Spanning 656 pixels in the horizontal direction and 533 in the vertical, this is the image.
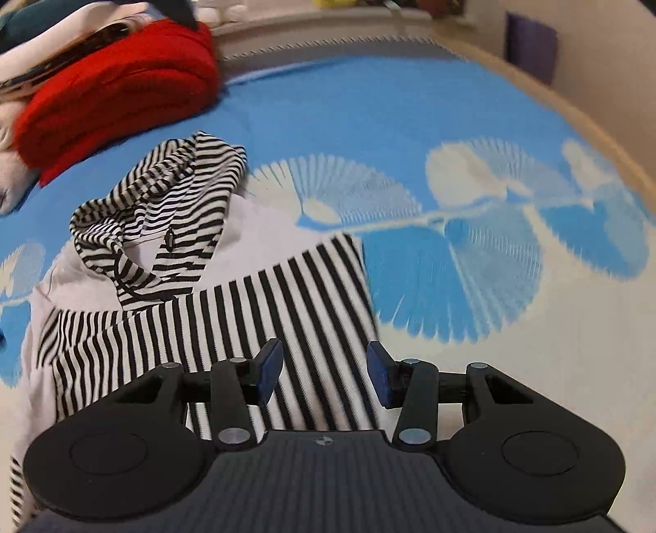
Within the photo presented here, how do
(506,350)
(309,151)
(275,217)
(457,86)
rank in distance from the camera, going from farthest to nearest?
(457,86)
(309,151)
(275,217)
(506,350)

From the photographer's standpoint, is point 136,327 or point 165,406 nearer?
point 165,406

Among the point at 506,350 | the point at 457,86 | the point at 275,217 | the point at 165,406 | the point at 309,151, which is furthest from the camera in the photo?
the point at 457,86

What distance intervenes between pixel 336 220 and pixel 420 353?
186 mm

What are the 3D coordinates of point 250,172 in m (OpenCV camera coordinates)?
(-0.113, -0.157, 0.443)

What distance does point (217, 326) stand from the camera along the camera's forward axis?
27.7cm

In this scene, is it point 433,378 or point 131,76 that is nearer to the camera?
point 433,378

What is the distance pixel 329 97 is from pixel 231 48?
0.64 m

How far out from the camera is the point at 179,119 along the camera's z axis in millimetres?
613

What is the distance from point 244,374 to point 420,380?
0.05 meters

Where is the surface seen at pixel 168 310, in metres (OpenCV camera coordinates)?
(-0.158, 0.037, 0.283)

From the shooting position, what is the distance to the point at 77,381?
0.839 feet

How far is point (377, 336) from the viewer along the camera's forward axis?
276mm

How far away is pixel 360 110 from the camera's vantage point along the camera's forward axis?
536 mm

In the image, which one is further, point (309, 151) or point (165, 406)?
point (309, 151)

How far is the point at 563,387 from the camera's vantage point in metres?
0.22

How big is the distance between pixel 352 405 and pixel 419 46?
46.40 inches

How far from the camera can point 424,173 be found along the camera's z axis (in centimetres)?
40.7

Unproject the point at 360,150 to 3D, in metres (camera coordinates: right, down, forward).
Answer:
(0.057, -0.194, 0.450)

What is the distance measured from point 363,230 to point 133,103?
0.62 m

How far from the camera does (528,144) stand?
447 millimetres

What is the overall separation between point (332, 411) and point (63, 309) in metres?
0.39

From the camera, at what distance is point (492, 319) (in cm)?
27.1
